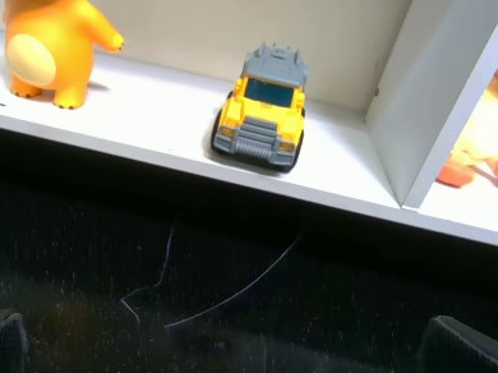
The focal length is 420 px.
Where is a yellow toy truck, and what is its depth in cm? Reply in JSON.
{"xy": [259, 120], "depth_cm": 27.1}
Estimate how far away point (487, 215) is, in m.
0.30
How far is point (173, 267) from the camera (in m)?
0.34
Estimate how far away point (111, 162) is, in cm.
45.7
